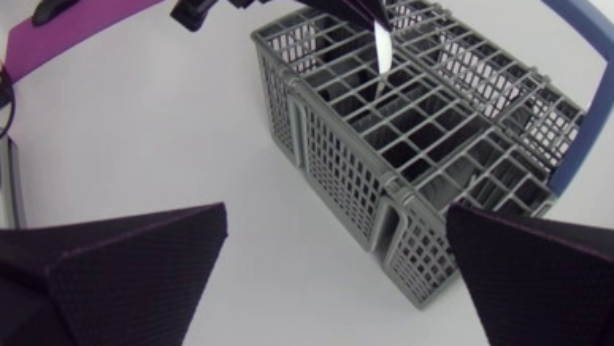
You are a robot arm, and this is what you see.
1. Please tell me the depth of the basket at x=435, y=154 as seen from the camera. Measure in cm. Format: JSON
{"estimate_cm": 18.8}
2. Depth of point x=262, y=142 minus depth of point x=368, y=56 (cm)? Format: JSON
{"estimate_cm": 11.4}
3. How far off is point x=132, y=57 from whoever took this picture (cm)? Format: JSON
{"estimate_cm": 43.3}
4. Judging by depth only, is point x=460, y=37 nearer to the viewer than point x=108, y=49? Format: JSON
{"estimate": true}
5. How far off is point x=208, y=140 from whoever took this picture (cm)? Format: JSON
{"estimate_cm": 34.8}
